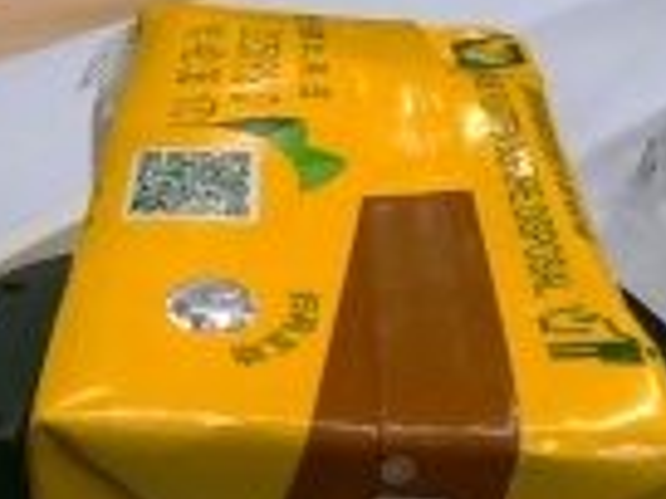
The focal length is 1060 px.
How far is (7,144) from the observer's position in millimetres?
326

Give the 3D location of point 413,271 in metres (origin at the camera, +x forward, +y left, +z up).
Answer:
(0.081, -0.006, -0.002)

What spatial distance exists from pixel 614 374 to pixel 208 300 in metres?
0.03

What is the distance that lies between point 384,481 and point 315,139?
35mm

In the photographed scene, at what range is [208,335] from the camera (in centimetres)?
7.2

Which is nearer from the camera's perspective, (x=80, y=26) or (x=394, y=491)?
(x=394, y=491)

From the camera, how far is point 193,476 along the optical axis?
67 millimetres

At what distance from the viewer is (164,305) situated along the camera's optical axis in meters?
0.07

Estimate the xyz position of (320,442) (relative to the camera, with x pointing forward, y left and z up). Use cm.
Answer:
(6.7, 0.1, -1.2)

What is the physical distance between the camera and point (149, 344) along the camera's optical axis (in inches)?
2.79

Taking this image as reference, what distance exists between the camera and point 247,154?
9.1 centimetres

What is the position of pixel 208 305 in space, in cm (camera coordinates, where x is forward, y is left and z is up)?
(7.5, 0.9, -0.4)

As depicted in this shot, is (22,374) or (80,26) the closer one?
(22,374)

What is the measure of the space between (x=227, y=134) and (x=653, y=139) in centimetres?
32.0

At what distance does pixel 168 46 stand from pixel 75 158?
0.24 m

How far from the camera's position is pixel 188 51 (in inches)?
4.07

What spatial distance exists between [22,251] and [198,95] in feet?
0.38

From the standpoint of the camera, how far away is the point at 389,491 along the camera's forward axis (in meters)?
0.07

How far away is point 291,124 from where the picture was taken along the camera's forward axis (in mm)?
95

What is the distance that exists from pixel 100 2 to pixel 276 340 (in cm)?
36.3
